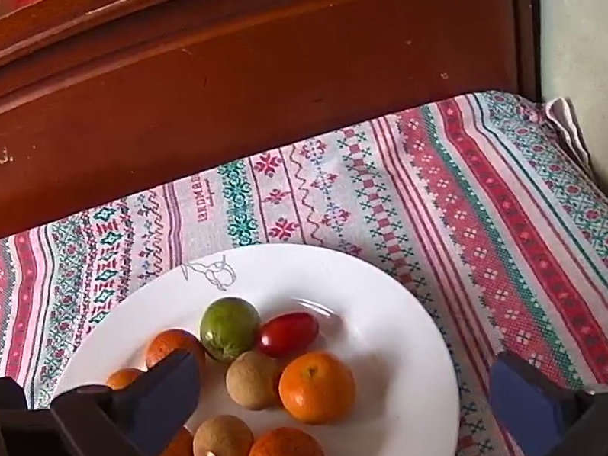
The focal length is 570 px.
1. Getting the white plate located at (x=391, y=451) to the green fruit located at (x=230, y=320) means moving it which way on screen, right or left? Format: JSON
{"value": "left"}
2. Is the green fruit located at (x=230, y=320) wider than 5 centimeters in width? Format: JSON
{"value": false}
3. To get to the white plate located at (x=391, y=451), does the green fruit located at (x=230, y=320) need to travel up or down in the frame? Format: JSON
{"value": "down"}
4. Moving the tangerine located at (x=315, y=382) toward the white plate located at (x=391, y=451): up or down, as seen in the picture? Format: JSON
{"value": "down"}
5. Is the tangerine too wide to fit between gripper fingers that open to 6 centimeters? Format: JSON
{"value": false}
